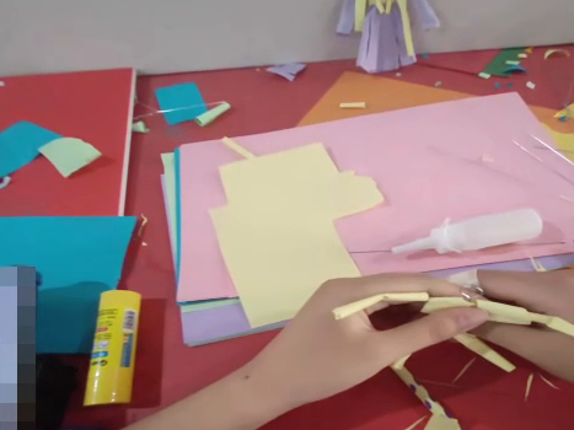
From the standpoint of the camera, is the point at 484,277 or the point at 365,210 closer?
the point at 484,277

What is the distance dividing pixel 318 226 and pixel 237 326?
11.6 centimetres

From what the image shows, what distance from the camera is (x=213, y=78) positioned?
1.568ft

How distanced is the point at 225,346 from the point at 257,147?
0.762ft

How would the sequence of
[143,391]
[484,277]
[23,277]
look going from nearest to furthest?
[484,277] → [143,391] → [23,277]

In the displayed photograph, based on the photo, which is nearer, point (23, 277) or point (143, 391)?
point (143, 391)

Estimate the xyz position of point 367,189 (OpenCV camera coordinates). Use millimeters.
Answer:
(66, -26, 320)

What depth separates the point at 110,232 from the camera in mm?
338

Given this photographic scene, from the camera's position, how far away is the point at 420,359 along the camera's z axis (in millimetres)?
215

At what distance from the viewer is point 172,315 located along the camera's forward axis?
0.278 metres

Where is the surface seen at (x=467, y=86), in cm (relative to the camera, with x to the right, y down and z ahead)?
(17.7, -16.3, 40.6)

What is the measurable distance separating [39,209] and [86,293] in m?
0.114

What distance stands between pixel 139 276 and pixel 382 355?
0.218 m

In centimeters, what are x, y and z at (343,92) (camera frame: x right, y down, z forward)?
(5.9, -15.5, 42.6)

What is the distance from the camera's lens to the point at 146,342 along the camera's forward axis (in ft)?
0.870

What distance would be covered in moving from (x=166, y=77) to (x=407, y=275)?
42.1 cm

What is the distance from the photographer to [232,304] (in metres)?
0.272

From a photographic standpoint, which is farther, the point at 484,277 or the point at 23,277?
the point at 23,277

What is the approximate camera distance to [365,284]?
0.182m

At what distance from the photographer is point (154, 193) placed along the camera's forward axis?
0.370 meters

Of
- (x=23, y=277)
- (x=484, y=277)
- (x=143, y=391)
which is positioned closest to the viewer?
(x=484, y=277)

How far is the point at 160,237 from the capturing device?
0.335 m

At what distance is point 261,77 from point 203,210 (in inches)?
8.74
